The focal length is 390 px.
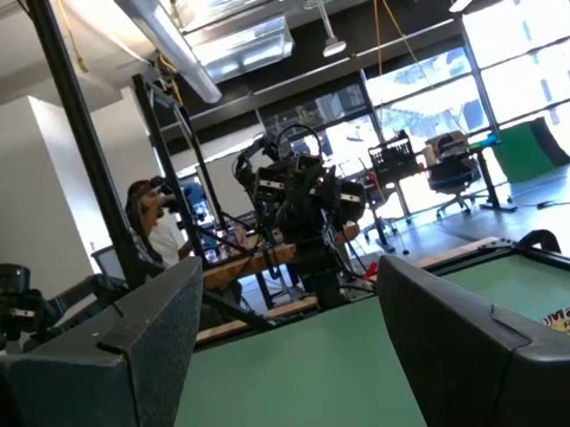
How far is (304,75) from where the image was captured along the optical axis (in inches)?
179.53

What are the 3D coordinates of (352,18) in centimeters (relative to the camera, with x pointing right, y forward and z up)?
(77.0, 452.2, 225.2)

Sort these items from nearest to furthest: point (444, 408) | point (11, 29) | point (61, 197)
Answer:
point (444, 408), point (11, 29), point (61, 197)

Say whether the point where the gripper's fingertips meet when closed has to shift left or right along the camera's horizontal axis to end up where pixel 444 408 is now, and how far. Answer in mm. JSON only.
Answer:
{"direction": "right", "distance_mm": 28}

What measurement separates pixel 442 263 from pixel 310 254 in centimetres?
25.9

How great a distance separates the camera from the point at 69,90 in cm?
65.6

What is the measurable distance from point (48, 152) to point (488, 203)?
4.202m

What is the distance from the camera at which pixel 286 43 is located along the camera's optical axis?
416.6cm

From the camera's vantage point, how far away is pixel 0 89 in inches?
128.90

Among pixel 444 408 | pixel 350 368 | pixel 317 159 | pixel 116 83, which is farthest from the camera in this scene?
pixel 116 83

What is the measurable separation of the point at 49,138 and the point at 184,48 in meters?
1.483

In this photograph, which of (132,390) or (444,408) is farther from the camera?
(444,408)

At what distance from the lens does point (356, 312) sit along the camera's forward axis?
28.16 inches

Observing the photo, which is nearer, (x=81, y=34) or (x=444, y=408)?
(x=444, y=408)

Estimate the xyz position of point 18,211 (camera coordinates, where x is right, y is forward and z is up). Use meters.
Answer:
(-2.411, 3.368, 0.016)

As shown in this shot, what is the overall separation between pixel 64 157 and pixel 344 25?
11.033 feet

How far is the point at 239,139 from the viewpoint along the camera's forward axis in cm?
462.8

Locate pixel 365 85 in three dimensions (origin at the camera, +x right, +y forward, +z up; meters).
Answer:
(0.918, 4.536, 1.469)

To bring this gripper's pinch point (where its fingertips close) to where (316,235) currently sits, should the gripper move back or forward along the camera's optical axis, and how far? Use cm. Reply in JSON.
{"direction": "forward", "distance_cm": 61.0}

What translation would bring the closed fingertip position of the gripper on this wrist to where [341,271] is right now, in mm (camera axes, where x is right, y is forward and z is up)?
(105, 662, -94)

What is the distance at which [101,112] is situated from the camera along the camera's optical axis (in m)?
4.007

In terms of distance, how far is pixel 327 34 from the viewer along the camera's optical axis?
4.490 metres

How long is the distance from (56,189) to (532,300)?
3.698 metres

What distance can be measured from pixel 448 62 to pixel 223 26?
257.9 centimetres

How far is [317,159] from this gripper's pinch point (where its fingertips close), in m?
0.560

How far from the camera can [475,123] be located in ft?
14.897
